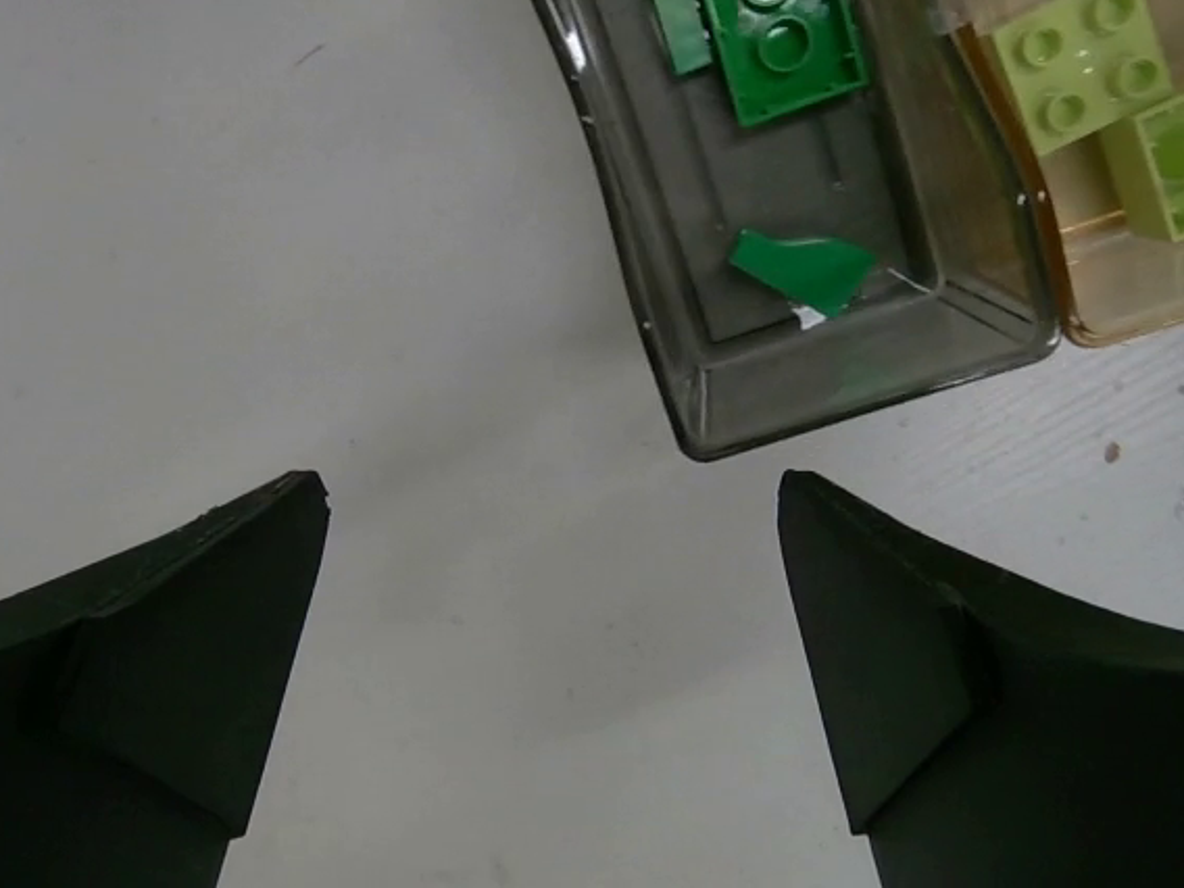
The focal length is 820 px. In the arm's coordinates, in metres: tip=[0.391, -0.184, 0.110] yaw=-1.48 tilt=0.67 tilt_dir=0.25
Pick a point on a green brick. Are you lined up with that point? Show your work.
Green brick: pixel (1082, 59)
Going straight down, the gripper lands at: (598, 380)
Error right in the picture ≈ 0.113 m
Error up in the picture ≈ 0.082 m
Picture right, in the arm's axes = (cos(yaw), sin(yaw)) = (cos(-1.48), sin(-1.48)) = (0.091, -0.996)
Picture up, in the arm's axes = (-sin(yaw), cos(yaw)) = (0.996, 0.091)
Move = error right × picture right + error up × picture up = 0.113 × (0.091, -0.996) + 0.082 × (0.996, 0.091) = (0.092, -0.105) m
Goal = tip + move = (0.391, -0.184) + (0.092, -0.105) = (0.483, -0.289) m
Distance to move = √(0.092² + (-0.105)²) = 0.140 m
Lined up (within 0.02 m)? 0.140 ≥ 0.02, so no
